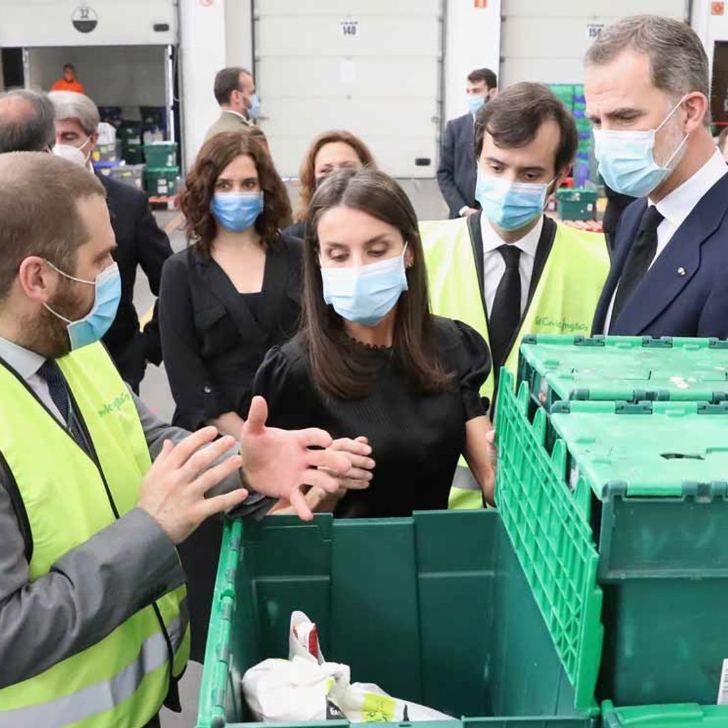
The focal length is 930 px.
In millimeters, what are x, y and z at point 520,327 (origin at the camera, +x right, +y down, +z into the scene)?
(392, -92, 2348)

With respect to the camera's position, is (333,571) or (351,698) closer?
(351,698)

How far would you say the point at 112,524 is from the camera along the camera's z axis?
4.39 ft

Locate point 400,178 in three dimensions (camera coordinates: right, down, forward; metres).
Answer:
(0.51, -2.57, 12.96)

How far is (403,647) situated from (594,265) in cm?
124

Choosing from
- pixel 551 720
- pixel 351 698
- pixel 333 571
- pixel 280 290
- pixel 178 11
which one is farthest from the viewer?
pixel 178 11

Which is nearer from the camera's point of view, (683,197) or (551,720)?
(551,720)

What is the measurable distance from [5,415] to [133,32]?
38.4 ft

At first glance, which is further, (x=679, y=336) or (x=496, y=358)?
(x=496, y=358)

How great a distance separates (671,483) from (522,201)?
1.52m

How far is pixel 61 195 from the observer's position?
4.53 ft

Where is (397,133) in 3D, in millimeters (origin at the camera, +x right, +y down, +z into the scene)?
(457, -3160, 12781)

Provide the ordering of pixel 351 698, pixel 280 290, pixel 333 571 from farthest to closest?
1. pixel 280 290
2. pixel 333 571
3. pixel 351 698

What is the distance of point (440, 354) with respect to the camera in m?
2.02

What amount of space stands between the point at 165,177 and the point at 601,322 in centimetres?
987

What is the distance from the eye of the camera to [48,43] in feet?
39.5

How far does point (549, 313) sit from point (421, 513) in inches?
38.4

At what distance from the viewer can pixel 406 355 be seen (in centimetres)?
195

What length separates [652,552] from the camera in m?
1.01

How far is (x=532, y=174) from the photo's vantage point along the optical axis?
2.40 meters

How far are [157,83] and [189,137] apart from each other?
176 centimetres

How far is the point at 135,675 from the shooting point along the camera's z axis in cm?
145

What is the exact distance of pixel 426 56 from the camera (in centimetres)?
1243
